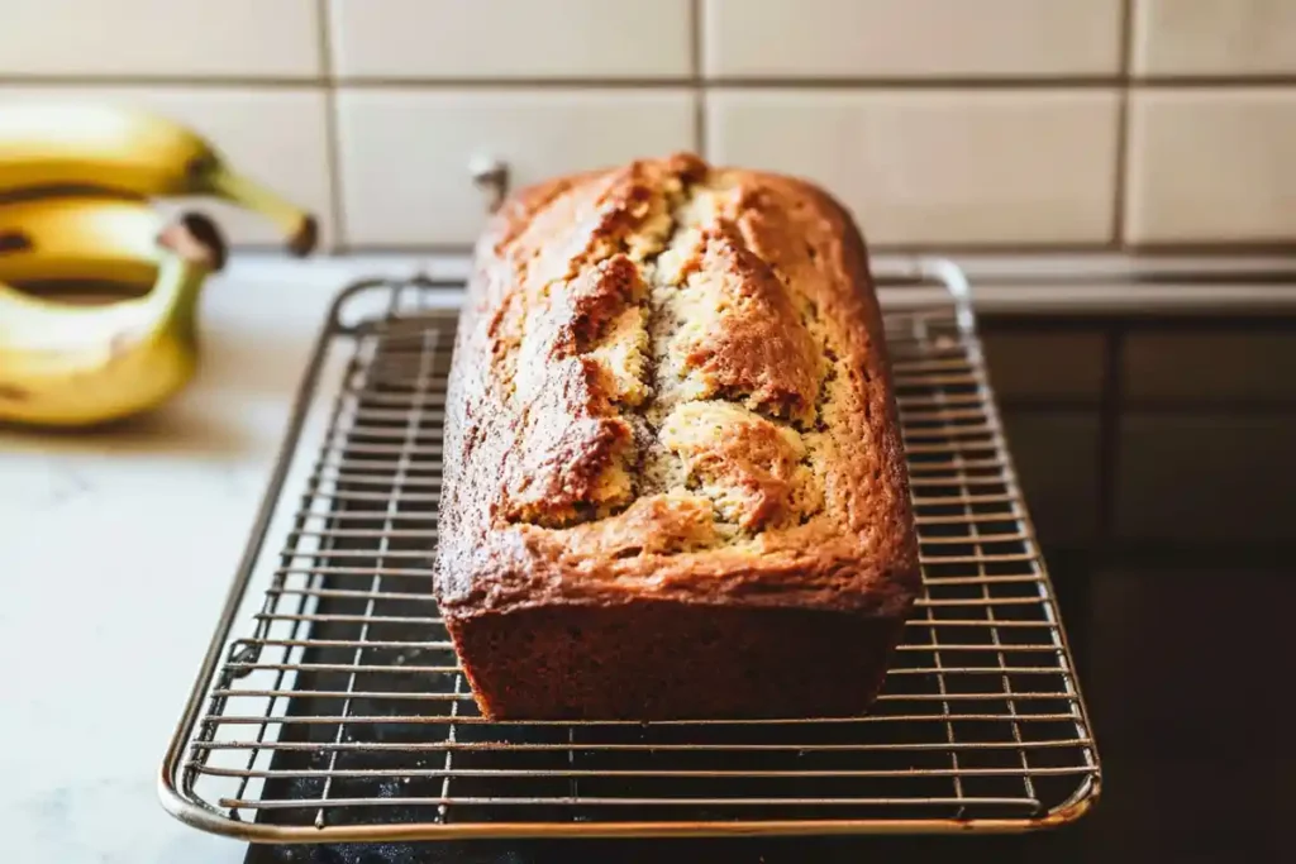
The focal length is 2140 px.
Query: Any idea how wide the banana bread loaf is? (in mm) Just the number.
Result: 122
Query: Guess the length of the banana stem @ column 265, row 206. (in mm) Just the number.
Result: 43
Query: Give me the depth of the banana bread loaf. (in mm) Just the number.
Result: 573
